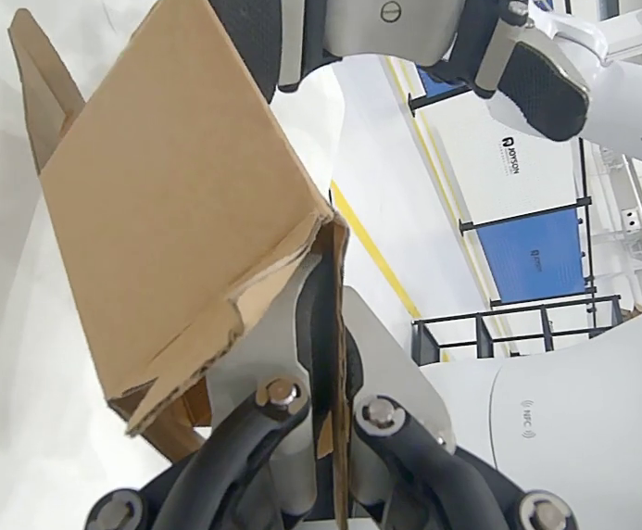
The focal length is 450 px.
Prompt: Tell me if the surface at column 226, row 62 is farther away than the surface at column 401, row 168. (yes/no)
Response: No.

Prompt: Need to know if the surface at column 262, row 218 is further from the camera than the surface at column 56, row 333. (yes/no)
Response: No.

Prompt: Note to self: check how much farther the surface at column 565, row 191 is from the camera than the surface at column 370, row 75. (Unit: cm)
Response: The distance from the camera to the surface at column 565, row 191 minus the distance to the surface at column 370, row 75 comes out to 74 cm.

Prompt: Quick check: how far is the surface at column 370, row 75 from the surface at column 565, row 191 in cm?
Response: The distance separating the surface at column 370, row 75 and the surface at column 565, row 191 is roughly 192 cm.

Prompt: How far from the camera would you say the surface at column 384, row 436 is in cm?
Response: The z-distance from the camera to the surface at column 384, row 436 is 8 cm.

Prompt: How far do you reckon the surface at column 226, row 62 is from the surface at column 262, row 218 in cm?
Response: As the crow flies, the surface at column 226, row 62 to the surface at column 262, row 218 is 5 cm.

